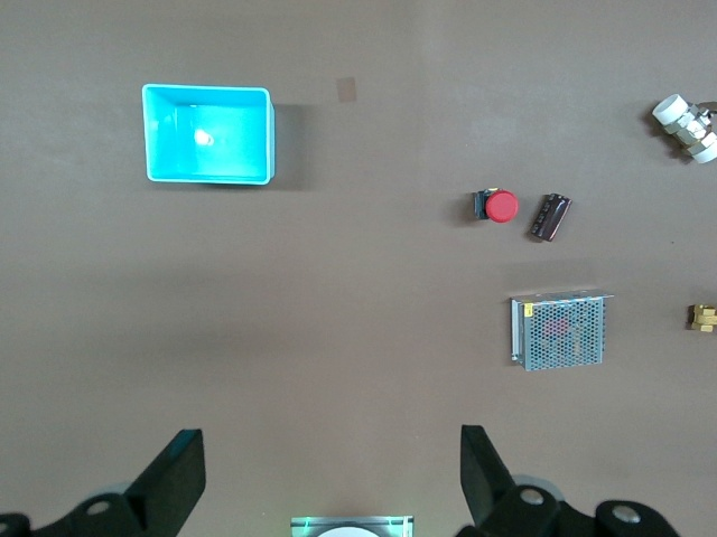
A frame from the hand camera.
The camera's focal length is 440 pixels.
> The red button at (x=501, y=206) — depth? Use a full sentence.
From where the picture was taken, the red button at (x=501, y=206) is about 51.7 cm away.
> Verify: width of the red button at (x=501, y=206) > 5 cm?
No
